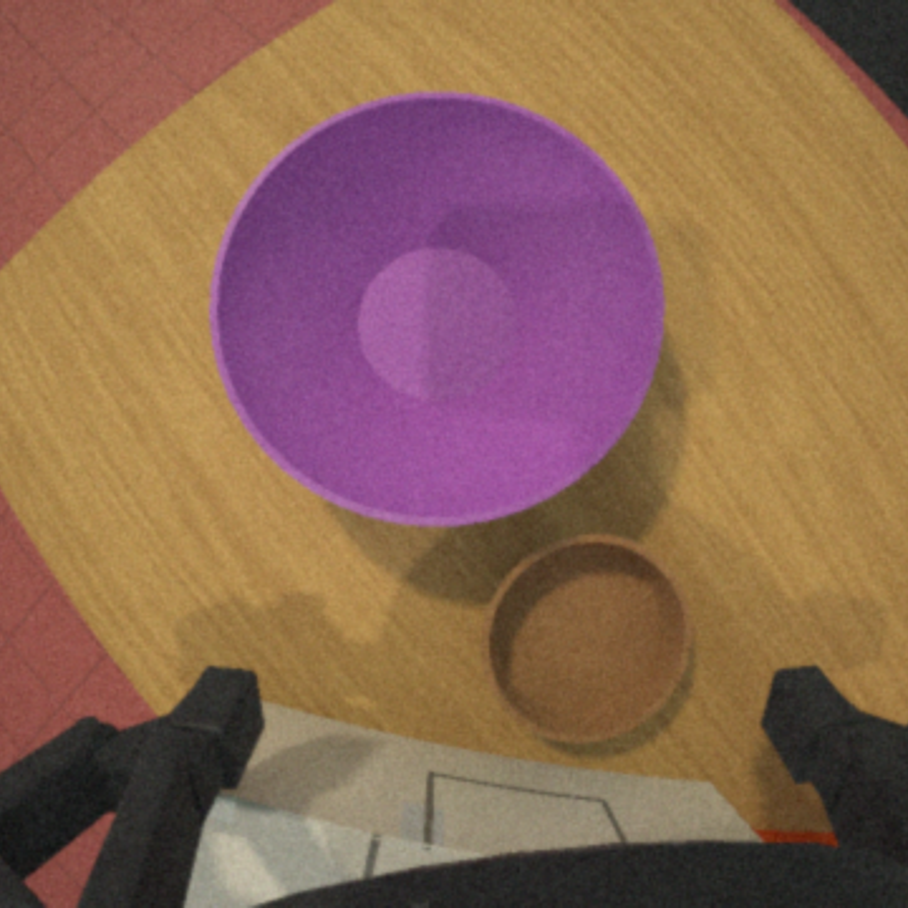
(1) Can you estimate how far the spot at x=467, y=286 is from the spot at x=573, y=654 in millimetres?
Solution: approx. 97 mm
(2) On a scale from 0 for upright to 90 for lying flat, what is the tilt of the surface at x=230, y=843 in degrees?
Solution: approx. 90 deg
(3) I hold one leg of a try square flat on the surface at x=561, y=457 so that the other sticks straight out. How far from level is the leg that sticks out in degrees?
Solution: approx. 35 deg
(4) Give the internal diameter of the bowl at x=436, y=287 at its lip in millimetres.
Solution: approx. 95 mm
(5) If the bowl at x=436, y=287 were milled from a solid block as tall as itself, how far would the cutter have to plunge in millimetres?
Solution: approx. 30 mm
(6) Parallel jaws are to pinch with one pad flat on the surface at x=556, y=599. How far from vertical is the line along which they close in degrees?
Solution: approx. 0 deg
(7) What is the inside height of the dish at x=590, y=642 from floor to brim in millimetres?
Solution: approx. 13 mm
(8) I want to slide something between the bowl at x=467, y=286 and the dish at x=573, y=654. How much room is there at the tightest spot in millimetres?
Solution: approx. 17 mm
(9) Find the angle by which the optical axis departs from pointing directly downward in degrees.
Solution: approx. 3 deg
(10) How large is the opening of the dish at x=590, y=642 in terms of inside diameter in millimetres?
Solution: approx. 47 mm
